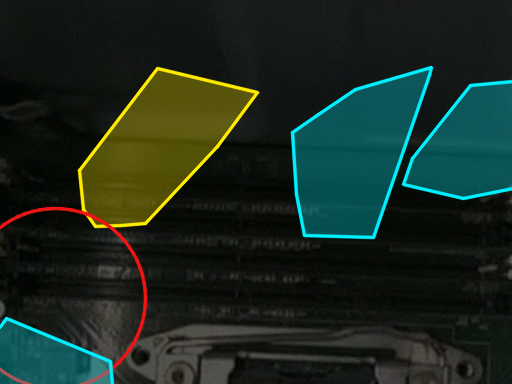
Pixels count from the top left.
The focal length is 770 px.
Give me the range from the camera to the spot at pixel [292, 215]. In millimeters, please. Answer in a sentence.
The distance between the lens and the spot at pixel [292, 215] is 224 millimeters.
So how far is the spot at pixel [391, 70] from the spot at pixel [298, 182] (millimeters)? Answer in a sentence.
The spot at pixel [298, 182] lies at a distance from the spot at pixel [391, 70] of about 64 millimeters.
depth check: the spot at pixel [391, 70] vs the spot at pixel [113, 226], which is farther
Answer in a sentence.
Of the spot at pixel [391, 70] and the spot at pixel [113, 226], the camera is farther from the spot at pixel [113, 226].
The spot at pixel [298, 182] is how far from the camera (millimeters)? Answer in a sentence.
The spot at pixel [298, 182] has a depth from the camera of 226 millimeters.
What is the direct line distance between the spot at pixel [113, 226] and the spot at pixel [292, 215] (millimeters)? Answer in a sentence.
The Euclidean distance from the spot at pixel [113, 226] to the spot at pixel [292, 215] measures 52 millimeters.
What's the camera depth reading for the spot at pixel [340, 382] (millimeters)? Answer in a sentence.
The depth at the spot at pixel [340, 382] is 211 millimeters.
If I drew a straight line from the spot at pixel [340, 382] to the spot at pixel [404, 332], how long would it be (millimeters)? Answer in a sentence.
Taking depth into account, the spot at pixel [340, 382] and the spot at pixel [404, 332] are 23 millimeters apart.
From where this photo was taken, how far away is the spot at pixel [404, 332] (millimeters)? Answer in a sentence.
The spot at pixel [404, 332] is at a depth of 213 millimeters.
